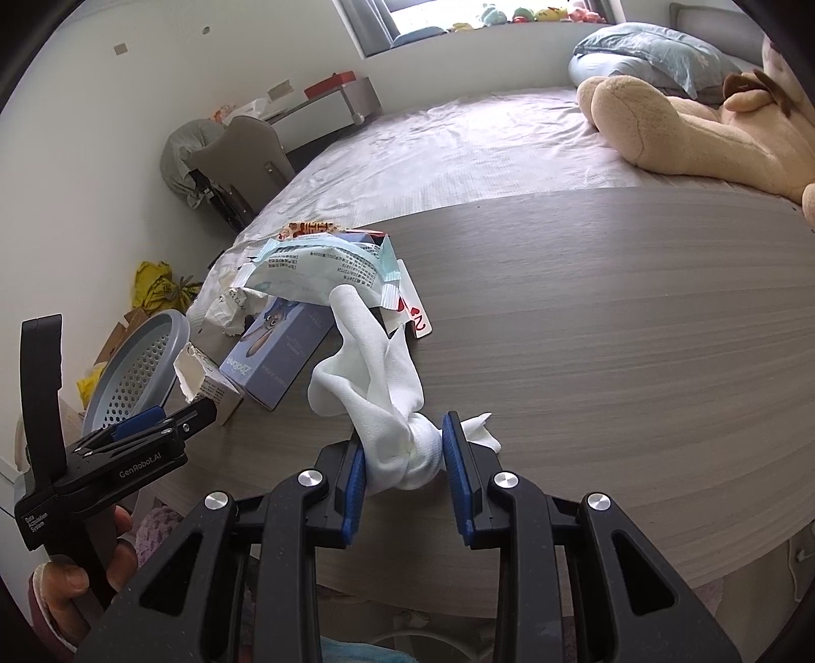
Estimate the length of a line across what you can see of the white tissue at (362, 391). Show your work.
Actual size ≈ 4.4 cm
Opposite edges: (313, 409), (416, 373)
Size in the image = √((416 - 313)² + (409 - 373)²) = 109 px
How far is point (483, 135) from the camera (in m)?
0.688
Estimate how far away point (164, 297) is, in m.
1.101
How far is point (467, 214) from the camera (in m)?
0.263
